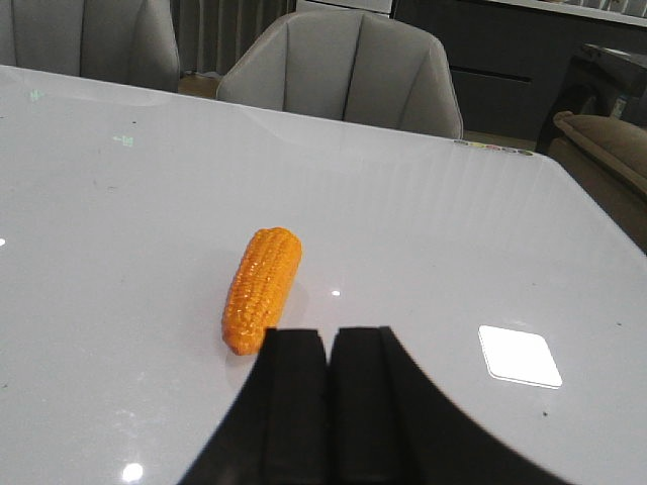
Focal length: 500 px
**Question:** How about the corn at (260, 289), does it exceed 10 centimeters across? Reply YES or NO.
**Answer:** NO

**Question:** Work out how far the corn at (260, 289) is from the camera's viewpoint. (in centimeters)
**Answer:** 35.7 centimeters

